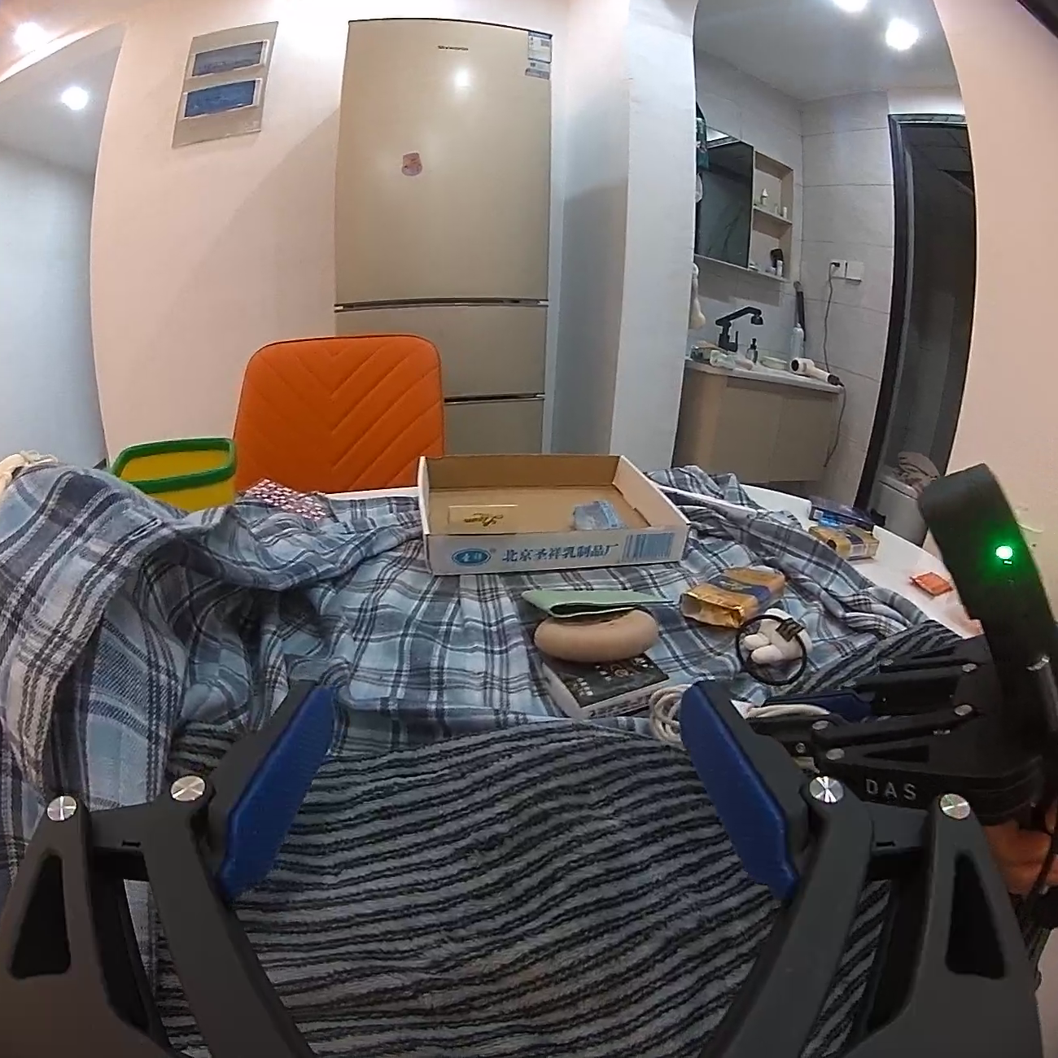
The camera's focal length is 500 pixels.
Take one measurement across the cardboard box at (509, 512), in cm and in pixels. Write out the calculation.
Real size ≈ 25.8 cm
Edge pixels: (421, 516), (674, 505)
Size in pixels = √((674 - 421)² + (516 - 505)²) = 253 px
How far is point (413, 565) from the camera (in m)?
0.44
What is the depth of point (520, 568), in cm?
43.2
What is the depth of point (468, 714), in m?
0.25
